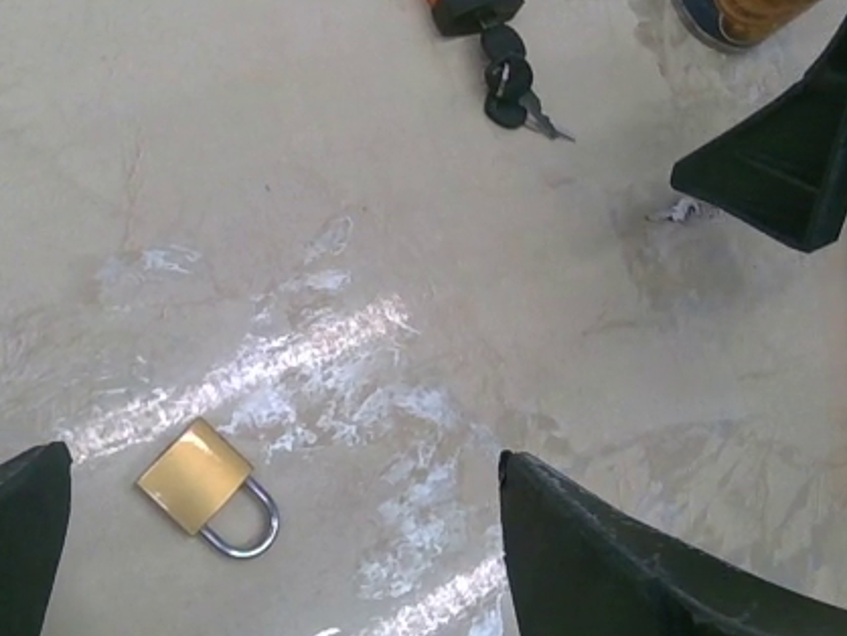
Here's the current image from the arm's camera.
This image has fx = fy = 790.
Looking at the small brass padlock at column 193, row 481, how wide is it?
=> 3.5cm.
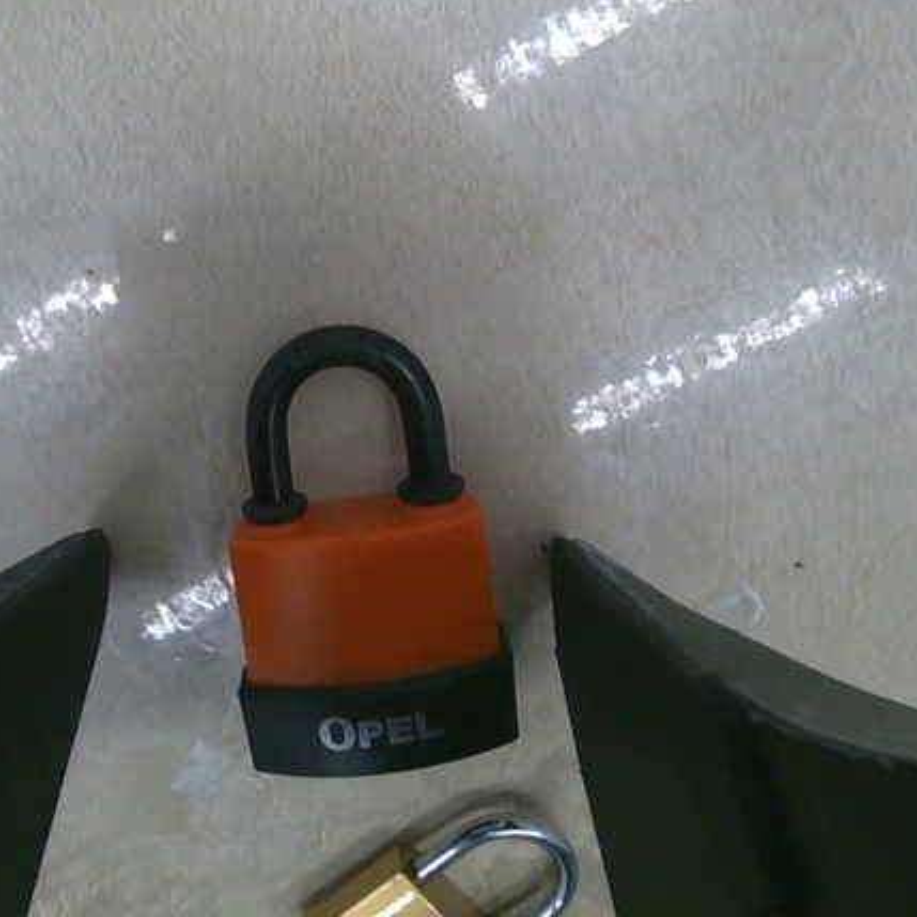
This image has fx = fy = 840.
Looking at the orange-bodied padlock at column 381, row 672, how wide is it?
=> 4.1cm.
